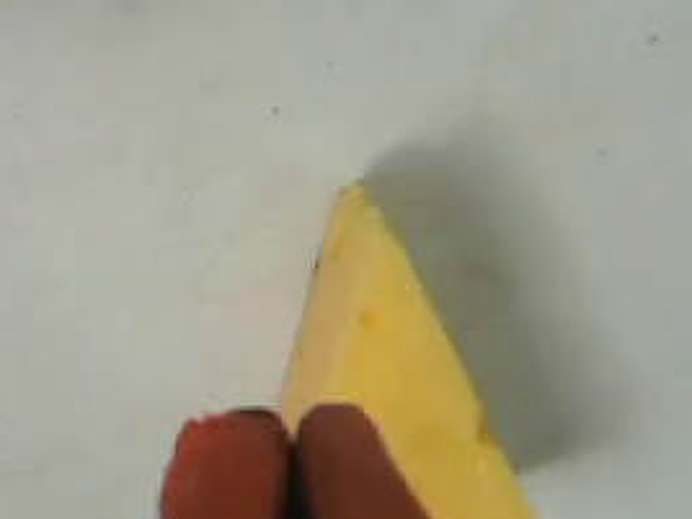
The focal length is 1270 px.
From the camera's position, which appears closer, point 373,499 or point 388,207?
point 373,499

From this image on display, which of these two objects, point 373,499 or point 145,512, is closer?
point 373,499

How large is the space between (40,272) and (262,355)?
0.145 feet

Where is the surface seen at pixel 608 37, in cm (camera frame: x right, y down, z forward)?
(4.8, -4.1, 23.4)

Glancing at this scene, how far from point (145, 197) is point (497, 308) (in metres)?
0.070

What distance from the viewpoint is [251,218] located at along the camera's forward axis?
232mm

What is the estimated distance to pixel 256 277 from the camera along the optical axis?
0.236m

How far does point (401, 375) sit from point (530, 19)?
0.070 metres

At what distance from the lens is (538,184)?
240mm

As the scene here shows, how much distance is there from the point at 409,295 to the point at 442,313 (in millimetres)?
29

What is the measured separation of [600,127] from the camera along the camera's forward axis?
239mm

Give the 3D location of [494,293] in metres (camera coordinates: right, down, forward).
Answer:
(0.028, 0.006, 0.245)

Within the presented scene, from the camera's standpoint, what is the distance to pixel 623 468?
10.22 inches

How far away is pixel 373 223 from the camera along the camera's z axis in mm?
223

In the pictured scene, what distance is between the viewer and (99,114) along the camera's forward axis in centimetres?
22.2

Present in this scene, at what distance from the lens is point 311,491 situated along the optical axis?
10.0 centimetres

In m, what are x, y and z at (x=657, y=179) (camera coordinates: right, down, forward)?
(0.059, -0.015, 0.244)

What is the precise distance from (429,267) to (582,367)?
37 millimetres

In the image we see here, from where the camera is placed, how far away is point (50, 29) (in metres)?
0.217

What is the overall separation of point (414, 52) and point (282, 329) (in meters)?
0.057

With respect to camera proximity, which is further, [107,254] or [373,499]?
[107,254]
